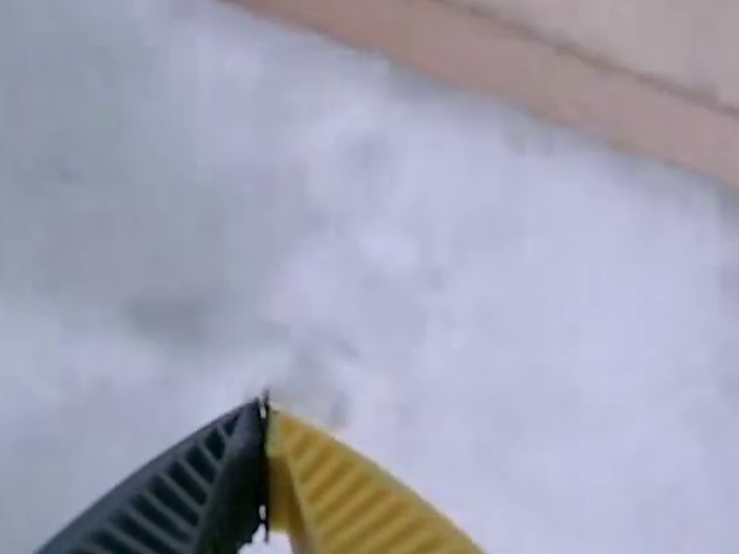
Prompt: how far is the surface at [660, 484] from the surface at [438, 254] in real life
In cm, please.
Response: ~6.3cm

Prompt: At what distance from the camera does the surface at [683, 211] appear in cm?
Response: ~13.8cm

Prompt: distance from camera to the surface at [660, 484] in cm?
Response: ~15.3cm

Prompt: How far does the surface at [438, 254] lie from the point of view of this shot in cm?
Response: ~13.8cm

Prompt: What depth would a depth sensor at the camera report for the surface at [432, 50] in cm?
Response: ~12.8cm

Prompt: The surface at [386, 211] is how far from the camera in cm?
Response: ~13.5cm

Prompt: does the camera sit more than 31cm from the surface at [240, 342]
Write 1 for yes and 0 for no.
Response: 0

